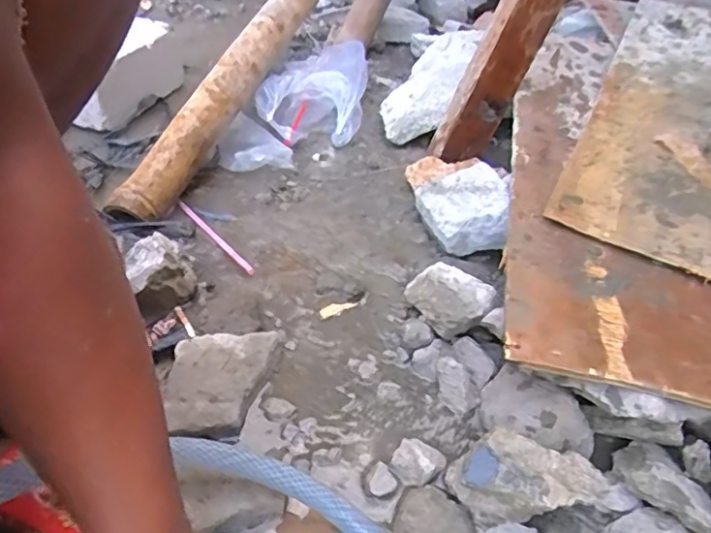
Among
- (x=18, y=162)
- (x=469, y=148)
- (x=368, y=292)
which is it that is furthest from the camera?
(x=469, y=148)

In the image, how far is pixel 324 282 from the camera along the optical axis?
0.644 m

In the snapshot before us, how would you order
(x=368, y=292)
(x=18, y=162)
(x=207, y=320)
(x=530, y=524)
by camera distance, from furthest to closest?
(x=368, y=292)
(x=207, y=320)
(x=530, y=524)
(x=18, y=162)

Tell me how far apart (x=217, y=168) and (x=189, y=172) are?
0.238 feet

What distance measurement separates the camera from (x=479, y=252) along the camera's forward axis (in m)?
0.691

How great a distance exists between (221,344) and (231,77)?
0.462 meters

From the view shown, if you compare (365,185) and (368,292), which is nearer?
(368,292)

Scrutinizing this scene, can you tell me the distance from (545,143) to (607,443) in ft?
1.174

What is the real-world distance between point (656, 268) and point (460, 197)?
22.8cm

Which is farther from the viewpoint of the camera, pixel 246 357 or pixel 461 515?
pixel 246 357

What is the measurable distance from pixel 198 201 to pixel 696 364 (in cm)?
60.6

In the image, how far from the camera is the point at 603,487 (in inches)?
17.94

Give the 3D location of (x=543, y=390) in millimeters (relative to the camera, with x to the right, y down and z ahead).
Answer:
(159, 104, 495)

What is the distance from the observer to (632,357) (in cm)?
46.5

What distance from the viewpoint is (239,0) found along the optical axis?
136.3cm

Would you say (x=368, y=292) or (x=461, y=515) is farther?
(x=368, y=292)

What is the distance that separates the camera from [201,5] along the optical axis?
1.298 m

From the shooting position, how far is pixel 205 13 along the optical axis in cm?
127.9

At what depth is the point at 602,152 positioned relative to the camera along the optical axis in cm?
69.4

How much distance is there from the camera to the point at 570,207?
0.597m

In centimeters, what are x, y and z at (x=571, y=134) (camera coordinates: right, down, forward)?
(27.1, -16.6, 73.5)

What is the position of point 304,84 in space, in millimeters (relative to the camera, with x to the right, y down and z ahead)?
(-76, -272, 877)

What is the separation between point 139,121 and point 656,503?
846 millimetres
